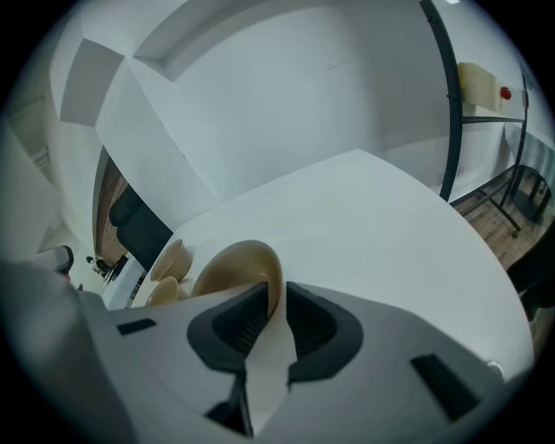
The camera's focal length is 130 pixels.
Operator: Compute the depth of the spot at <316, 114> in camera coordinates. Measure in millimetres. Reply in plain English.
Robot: Somewhere near 379 millimeters.
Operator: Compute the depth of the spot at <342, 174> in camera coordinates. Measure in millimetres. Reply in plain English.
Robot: Somewhere near 258 millimeters.
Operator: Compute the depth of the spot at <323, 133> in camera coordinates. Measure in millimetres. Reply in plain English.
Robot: Somewhere near 423 millimeters.
